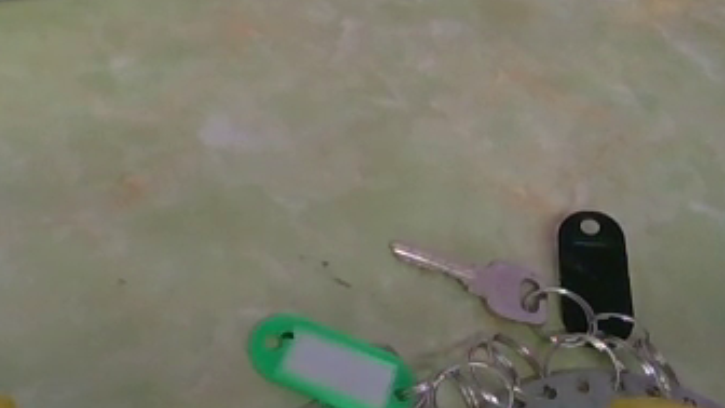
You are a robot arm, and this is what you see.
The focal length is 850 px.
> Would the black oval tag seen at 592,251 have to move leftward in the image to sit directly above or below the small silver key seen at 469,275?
yes
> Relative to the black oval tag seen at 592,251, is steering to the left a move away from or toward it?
away from
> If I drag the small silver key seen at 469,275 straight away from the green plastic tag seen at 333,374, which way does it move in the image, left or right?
right
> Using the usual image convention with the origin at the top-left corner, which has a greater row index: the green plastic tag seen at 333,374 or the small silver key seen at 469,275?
the green plastic tag
